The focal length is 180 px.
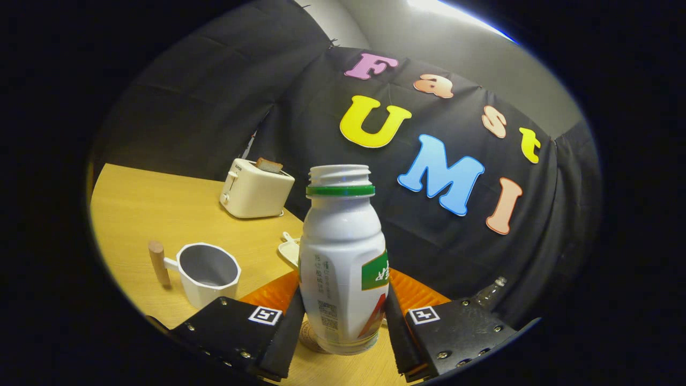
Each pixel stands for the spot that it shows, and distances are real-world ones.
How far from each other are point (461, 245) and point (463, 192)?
258 millimetres

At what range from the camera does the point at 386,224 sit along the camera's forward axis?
2.302 feet

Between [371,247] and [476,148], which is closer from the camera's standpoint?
[371,247]

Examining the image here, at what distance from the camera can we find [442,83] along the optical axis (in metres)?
0.625

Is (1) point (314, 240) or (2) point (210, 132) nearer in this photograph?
(1) point (314, 240)

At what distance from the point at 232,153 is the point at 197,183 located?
0.417m

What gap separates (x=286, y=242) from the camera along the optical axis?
435mm

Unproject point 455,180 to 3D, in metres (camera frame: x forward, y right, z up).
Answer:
(0.623, 0.447, 0.090)

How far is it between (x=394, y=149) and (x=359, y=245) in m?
0.703

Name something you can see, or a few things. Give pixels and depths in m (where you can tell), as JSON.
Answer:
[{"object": "round coaster", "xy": [313, 339]}, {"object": "cup", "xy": [209, 272], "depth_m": 0.167}, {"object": "toaster", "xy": [256, 188], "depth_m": 0.459}, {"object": "wooden worktop", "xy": [160, 209]}, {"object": "uncapped bottle", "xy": [343, 257], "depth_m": 0.083}]

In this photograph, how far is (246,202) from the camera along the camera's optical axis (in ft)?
1.479

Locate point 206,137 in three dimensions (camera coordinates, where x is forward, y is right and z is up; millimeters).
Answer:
(604, -695, 355)

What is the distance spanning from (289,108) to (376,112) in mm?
512

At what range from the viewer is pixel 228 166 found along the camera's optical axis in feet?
2.716

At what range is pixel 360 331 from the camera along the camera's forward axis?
88mm

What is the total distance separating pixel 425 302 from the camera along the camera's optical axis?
8.0cm

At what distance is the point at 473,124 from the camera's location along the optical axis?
592 millimetres

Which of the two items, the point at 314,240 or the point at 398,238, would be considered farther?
the point at 398,238
